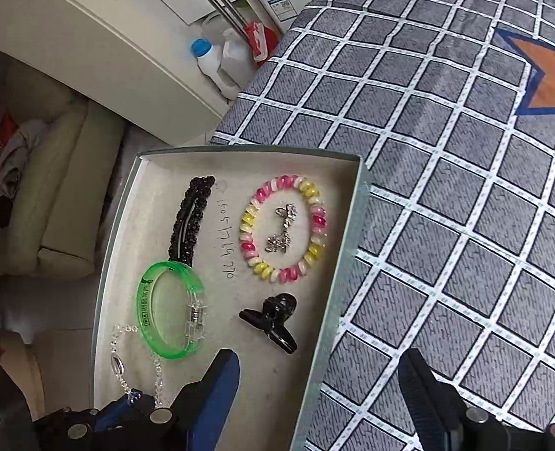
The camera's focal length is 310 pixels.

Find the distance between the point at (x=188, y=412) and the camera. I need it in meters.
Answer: 0.075 m
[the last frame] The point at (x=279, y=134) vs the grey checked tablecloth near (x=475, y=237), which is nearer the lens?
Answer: The grey checked tablecloth near (x=475, y=237)
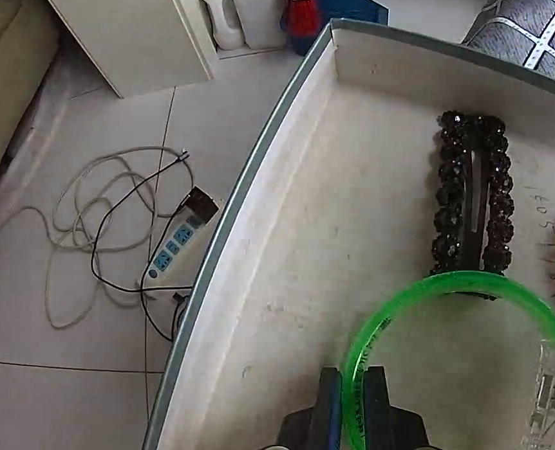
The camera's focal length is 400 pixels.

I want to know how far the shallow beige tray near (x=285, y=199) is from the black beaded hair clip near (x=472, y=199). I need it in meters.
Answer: 0.071 m
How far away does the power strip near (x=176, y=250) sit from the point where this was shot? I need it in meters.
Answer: 0.795 m
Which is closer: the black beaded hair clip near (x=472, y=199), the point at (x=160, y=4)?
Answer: The black beaded hair clip near (x=472, y=199)
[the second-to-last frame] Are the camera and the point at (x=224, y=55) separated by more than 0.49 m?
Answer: Yes
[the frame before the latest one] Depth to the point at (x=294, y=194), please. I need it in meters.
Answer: 0.216 m
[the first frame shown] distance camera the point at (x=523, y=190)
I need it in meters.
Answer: 0.151 m
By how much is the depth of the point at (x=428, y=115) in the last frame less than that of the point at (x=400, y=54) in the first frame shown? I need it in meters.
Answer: 0.063 m
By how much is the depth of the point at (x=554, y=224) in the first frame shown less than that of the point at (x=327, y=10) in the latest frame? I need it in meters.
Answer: 0.754 m
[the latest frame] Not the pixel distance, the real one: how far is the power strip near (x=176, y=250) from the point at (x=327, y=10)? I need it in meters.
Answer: 0.669 m
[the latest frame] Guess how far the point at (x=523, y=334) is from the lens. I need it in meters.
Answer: 0.117 m
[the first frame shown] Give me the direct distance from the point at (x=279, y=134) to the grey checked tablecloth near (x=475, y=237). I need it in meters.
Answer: 0.169 m
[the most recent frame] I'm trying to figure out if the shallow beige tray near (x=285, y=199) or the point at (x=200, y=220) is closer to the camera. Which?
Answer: The shallow beige tray near (x=285, y=199)
